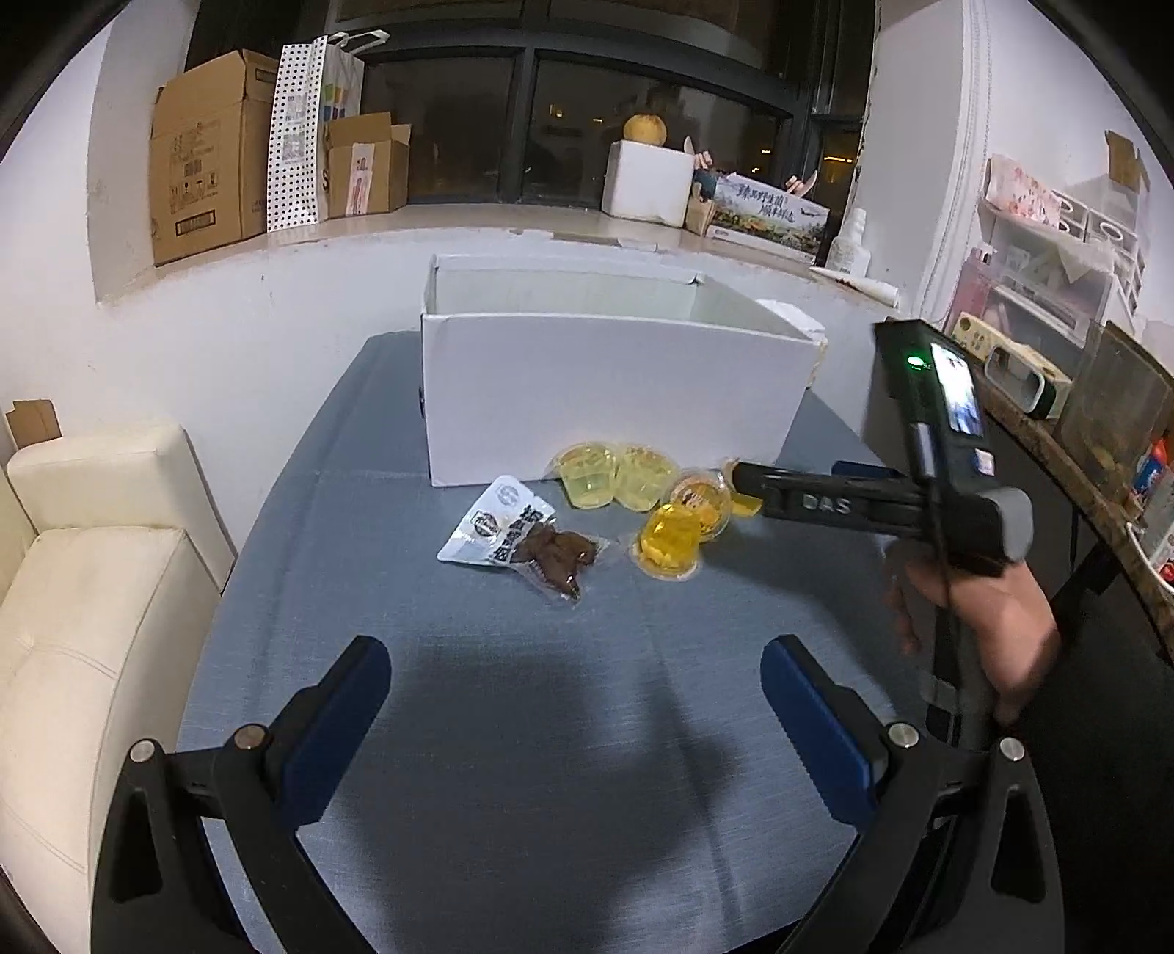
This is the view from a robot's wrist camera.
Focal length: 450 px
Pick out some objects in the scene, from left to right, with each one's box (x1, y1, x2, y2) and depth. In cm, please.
1. white box: [422, 255, 819, 486]; 25.1 cm
2. brown snack package: [511, 523, 598, 600]; 24.7 cm
3. yellow jelly cup: [555, 443, 617, 509]; 29.3 cm
4. white box: [602, 140, 694, 227]; 75.3 cm
5. white plastic bottle: [825, 208, 871, 277]; 71.9 cm

